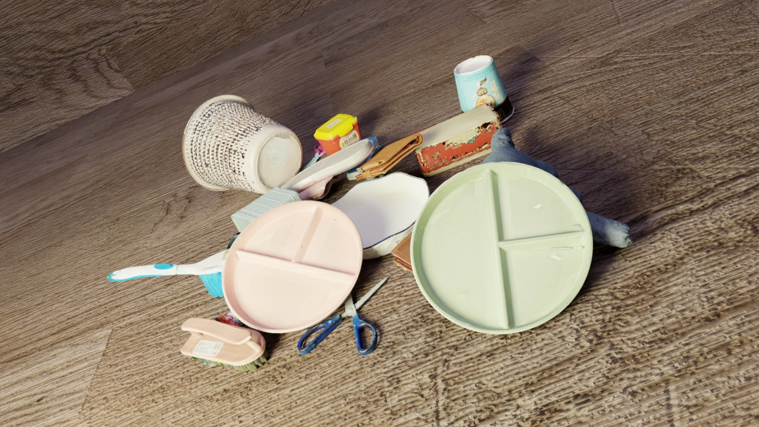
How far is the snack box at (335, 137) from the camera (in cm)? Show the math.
Edges: (315, 138), (357, 117)
Actual size parallel to the image plane ≈ 10.6 cm
Size in the image = √((357 - 315)² + (138 - 117)²) = 47 px
Focal length ≈ 540 px
Depth = focal length × actual size / size in the image = 540 × 10.6 / 47 = 121.8 cm
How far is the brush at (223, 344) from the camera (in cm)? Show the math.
Edges: (182, 346), (266, 359)
Actual size parallel to the image plane ≈ 12.6 cm
Size in the image = √((266 - 182)² + (359 - 346)²) = 85 px
Depth = focal length × actual size / size in the image = 540 × 12.6 / 85 = 80.0 cm
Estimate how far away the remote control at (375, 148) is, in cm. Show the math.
Edges: (377, 137), (346, 175)
Actual size parallel to the image plane ≈ 10.5 cm
Size in the image = √((377 - 346)² + (175 - 137)²) = 49 px
Depth = focal length × actual size / size in the image = 540 × 10.5 / 49 = 115.7 cm
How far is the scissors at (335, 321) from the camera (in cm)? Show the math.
Edges: (298, 351), (388, 279)
Actual size parallel to the image plane ≈ 16.6 cm
Size in the image = √((388 - 298)² + (351 - 279)²) = 115 px
Depth = focal length × actual size / size in the image = 540 × 16.6 / 115 = 77.9 cm
